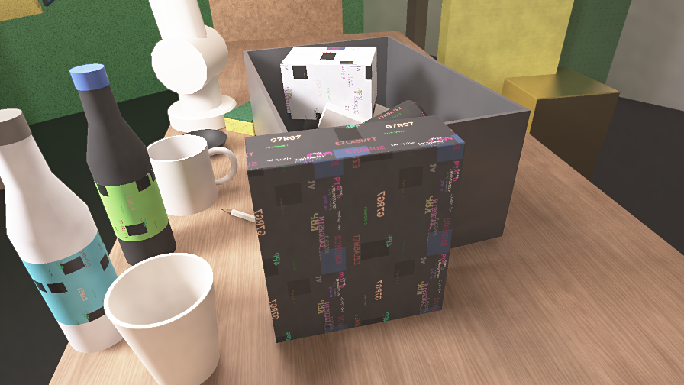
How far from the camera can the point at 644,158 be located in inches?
92.18

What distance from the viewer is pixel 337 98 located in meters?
0.586

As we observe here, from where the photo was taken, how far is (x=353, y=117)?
1.910ft

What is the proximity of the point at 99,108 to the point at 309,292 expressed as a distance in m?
0.275

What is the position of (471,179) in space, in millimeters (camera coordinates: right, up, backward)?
(145, 14, -473)

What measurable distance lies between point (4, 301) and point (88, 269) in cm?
161.4

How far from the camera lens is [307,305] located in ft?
1.288

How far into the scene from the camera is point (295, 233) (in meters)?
0.345

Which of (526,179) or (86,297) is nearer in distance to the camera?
(86,297)

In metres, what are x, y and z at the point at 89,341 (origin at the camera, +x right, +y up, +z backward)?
(-0.239, -0.141, -0.399)

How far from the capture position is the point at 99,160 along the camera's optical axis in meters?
0.432

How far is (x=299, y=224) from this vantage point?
341mm

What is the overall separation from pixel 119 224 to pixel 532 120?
159.9 cm

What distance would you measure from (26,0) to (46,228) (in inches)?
27.81

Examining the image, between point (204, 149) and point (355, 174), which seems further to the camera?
point (204, 149)

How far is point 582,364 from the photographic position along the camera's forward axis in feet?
1.255

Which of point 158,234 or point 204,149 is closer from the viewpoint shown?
point 158,234
